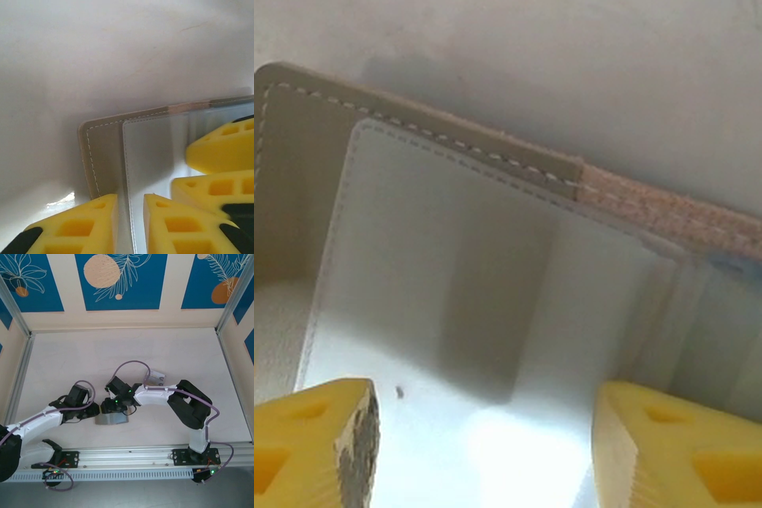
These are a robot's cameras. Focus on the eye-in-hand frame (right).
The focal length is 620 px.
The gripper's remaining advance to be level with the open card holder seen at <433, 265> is 0.019 metres.
